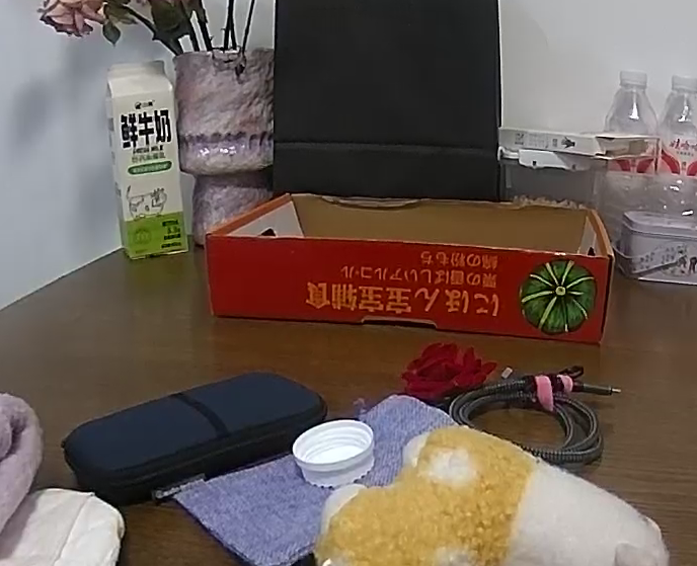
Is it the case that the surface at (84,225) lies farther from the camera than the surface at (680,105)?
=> Yep
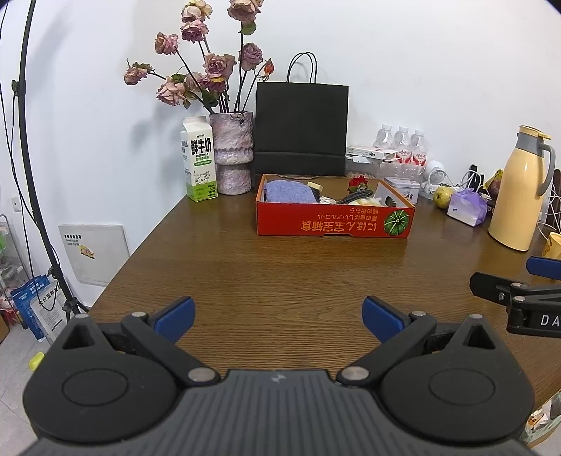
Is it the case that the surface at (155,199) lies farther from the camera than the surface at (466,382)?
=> Yep
